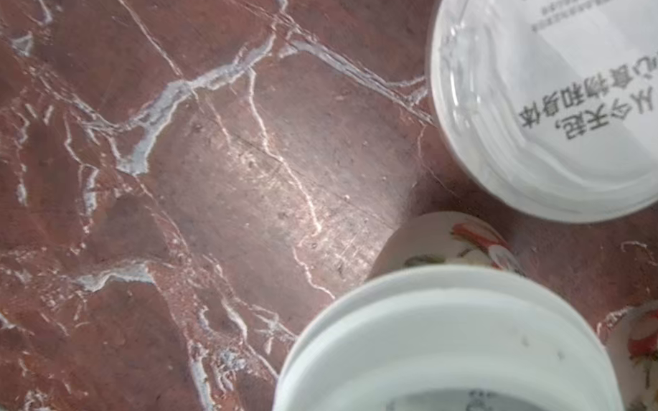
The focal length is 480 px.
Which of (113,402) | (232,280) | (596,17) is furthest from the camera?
(113,402)

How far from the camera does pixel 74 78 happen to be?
20.0 cm

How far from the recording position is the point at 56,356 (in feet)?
0.782

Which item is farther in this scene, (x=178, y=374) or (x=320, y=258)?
(x=178, y=374)

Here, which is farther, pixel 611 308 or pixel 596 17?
pixel 611 308

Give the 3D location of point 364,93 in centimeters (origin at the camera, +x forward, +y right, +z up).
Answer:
(17.1, 1.3, 3.7)

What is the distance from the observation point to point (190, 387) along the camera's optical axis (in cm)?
22.6

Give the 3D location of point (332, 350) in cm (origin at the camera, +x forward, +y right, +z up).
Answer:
(9.1, 0.2, -2.4)

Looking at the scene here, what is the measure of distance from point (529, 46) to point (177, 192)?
5.65 inches

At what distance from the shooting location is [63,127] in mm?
207

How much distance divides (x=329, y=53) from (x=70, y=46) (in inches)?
3.59

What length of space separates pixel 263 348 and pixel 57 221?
0.295ft

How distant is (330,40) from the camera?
0.557ft

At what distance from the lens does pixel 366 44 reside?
16.7cm

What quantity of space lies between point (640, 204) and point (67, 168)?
0.655ft

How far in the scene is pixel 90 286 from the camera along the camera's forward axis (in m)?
0.224

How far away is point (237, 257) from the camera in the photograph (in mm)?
203
